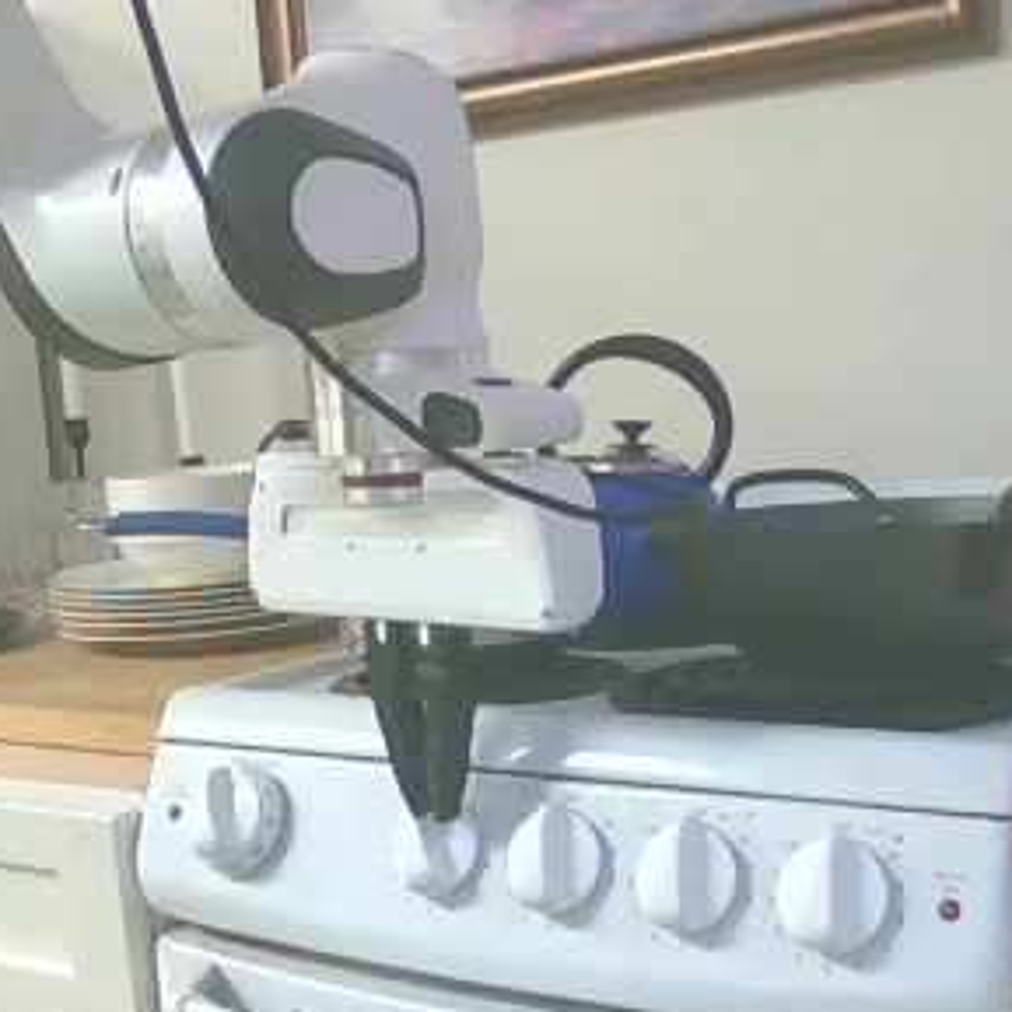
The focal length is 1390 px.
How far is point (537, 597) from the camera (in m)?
0.598
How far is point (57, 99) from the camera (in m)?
0.579
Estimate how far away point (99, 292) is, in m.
0.561
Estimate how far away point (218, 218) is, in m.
0.515
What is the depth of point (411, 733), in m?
0.669
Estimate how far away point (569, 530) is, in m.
0.600
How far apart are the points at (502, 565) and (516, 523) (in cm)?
2.2
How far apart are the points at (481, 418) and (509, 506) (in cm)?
4.0
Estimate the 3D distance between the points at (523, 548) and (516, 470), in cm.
3.4
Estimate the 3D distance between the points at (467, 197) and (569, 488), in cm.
14.0
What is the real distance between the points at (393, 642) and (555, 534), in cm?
11.8
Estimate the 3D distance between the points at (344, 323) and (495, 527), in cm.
11.0
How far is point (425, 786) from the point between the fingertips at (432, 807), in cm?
1.9
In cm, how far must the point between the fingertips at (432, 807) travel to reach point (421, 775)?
2.3
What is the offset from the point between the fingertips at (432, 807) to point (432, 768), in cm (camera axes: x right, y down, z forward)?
0.2, -2.1, -1.9
